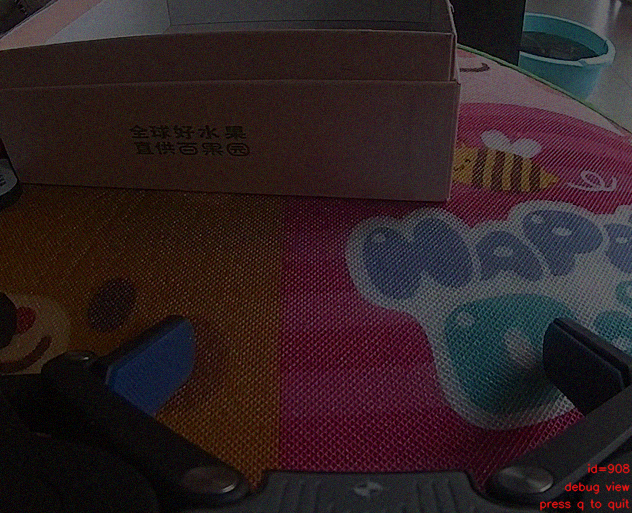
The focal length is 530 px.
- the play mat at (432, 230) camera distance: 19.0 centimetres.
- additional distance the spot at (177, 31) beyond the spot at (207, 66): 18.0 centimetres.
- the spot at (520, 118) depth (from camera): 24.2 centimetres.
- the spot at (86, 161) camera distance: 21.2 centimetres.
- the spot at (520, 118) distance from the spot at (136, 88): 17.8 centimetres.
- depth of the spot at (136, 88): 18.3 centimetres.
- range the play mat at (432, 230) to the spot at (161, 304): 9.9 centimetres.
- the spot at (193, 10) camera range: 35.1 centimetres.
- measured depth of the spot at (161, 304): 17.5 centimetres.
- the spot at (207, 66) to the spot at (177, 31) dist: 21.3 centimetres.
